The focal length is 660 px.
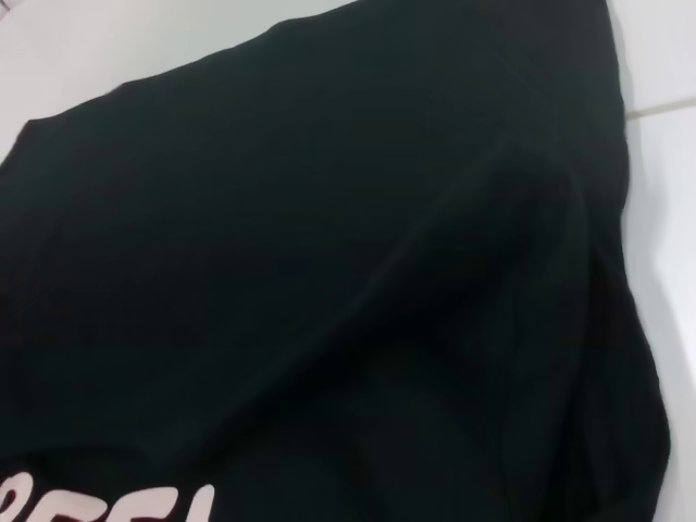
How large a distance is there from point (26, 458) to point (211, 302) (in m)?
0.120

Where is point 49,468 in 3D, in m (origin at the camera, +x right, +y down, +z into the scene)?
(-0.151, 0.102, 0.330)

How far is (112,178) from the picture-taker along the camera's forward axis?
1.640 feet

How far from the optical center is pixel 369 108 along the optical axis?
415 millimetres

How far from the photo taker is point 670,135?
303mm

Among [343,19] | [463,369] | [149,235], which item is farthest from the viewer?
[343,19]

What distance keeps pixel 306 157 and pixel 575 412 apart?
0.761 feet

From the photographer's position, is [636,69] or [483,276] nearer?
[483,276]

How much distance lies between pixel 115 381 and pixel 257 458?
0.109 meters

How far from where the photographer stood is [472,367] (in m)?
0.272

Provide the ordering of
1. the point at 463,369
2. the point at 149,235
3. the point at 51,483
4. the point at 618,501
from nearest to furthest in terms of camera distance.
the point at 618,501, the point at 463,369, the point at 51,483, the point at 149,235

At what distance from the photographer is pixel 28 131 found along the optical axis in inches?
25.69

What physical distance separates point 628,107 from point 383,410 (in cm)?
19.3

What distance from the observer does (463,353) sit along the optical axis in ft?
0.906

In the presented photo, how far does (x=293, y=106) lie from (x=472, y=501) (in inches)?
12.09

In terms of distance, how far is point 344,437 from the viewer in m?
0.271

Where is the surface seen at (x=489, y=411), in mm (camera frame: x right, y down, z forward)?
(53, 58, 257)

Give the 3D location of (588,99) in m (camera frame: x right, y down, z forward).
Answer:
(0.119, -0.083, 0.336)

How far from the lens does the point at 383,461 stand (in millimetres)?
254

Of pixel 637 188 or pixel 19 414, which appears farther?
pixel 19 414

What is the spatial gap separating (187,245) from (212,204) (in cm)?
3.4

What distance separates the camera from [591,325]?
10.43 inches

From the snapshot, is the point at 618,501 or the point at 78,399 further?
the point at 78,399
